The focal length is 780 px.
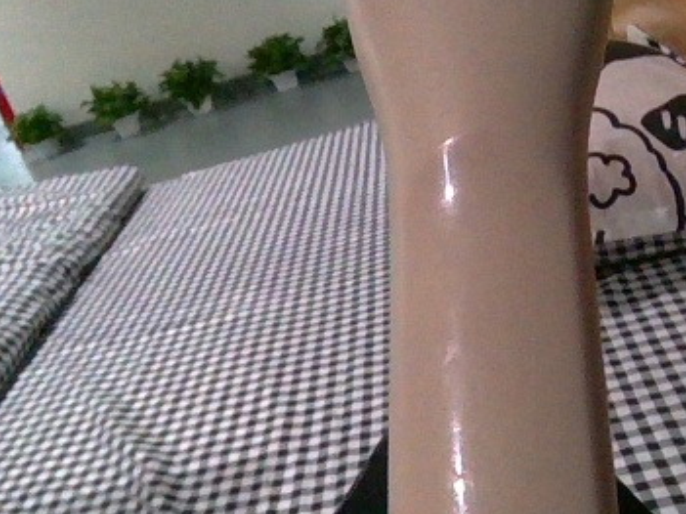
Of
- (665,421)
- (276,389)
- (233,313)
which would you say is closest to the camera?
(665,421)

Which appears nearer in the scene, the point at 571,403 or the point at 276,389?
the point at 571,403

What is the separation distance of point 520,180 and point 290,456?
695mm

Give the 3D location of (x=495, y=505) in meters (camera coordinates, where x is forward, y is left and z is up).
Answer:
(0.072, -0.014, -0.023)

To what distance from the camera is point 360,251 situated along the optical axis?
1.107 m

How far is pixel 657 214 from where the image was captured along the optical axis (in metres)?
0.771

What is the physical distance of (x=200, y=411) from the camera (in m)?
0.865

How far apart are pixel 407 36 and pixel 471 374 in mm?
45

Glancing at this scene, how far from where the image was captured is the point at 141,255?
4.460 feet

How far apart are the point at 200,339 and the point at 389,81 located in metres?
0.944

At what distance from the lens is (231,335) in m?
1.002

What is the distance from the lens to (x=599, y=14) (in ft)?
0.320

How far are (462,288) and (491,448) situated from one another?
0.018m

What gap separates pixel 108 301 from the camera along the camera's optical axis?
1215mm

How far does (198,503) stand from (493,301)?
0.699m

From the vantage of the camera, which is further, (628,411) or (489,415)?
(628,411)

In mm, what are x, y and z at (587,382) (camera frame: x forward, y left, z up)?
(77, -25, -13)

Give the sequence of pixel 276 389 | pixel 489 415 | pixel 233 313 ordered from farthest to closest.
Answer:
pixel 233 313 → pixel 276 389 → pixel 489 415

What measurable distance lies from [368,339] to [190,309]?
31.6cm

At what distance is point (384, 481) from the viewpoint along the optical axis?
0.085 meters

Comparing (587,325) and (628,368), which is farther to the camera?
(628,368)

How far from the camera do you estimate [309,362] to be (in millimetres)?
890

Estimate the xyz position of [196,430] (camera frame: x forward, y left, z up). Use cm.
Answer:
(83.1, 15.4, -18.4)
